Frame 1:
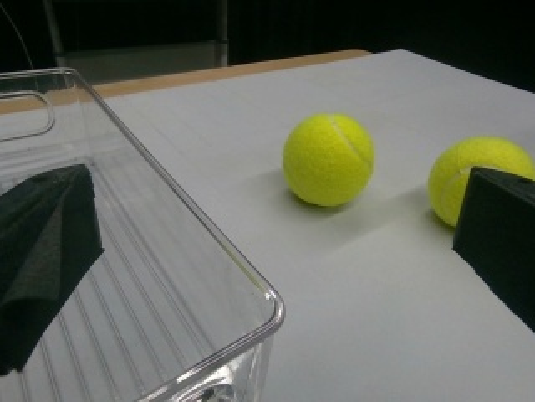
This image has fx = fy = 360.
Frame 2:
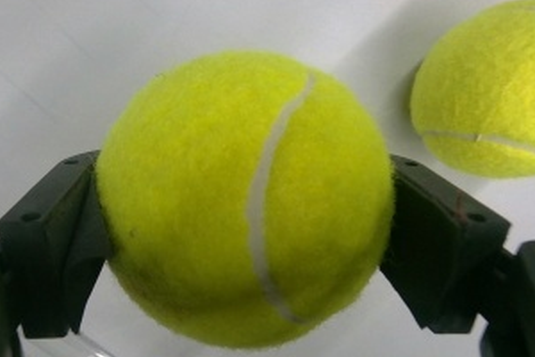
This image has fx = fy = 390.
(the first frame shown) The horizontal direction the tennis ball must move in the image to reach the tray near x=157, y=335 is left.
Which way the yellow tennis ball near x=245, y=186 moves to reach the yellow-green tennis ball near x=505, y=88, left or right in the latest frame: right.
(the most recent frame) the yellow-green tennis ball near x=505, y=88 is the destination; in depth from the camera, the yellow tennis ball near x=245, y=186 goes farther
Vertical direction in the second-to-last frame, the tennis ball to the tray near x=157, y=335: down.
